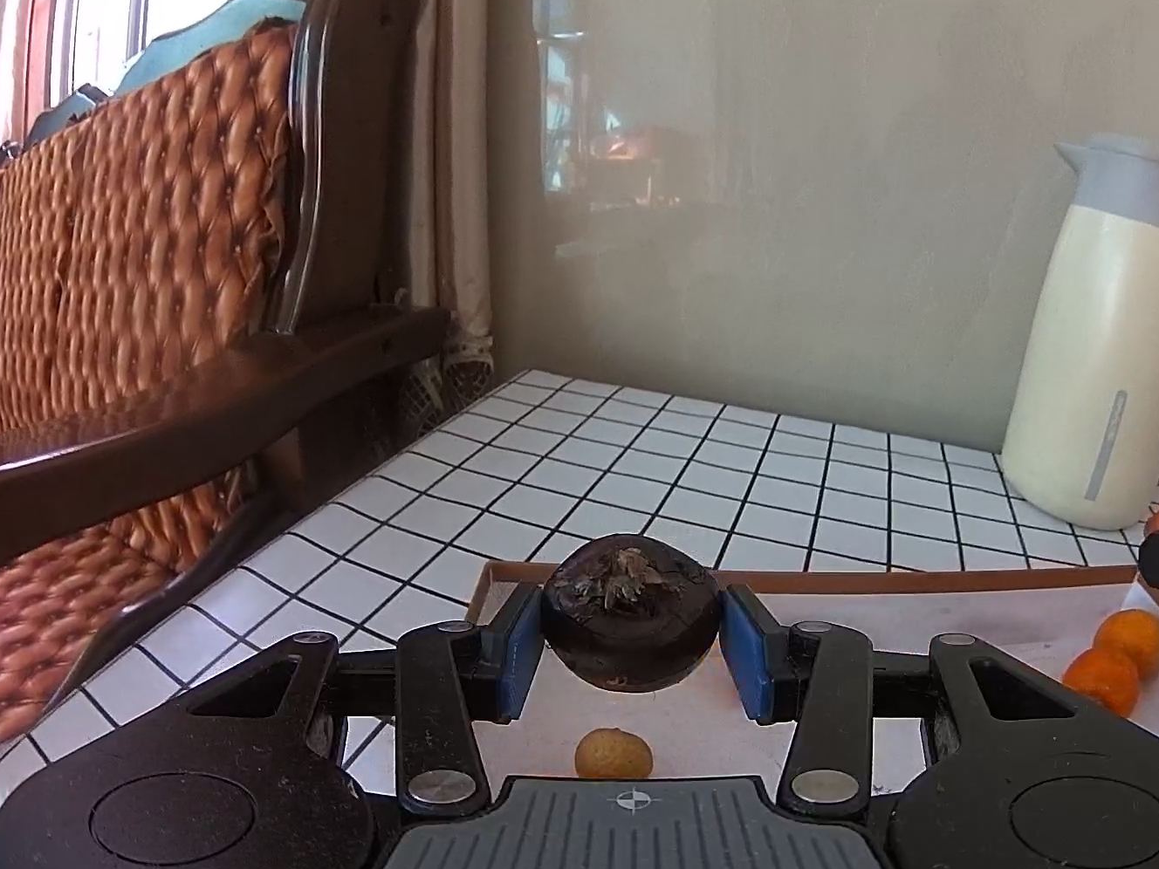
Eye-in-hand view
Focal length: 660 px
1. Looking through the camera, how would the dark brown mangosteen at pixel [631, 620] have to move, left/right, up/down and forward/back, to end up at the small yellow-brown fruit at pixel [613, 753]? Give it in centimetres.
left by 0.6; down by 6.7; forward by 6.8
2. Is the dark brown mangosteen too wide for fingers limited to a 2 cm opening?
yes
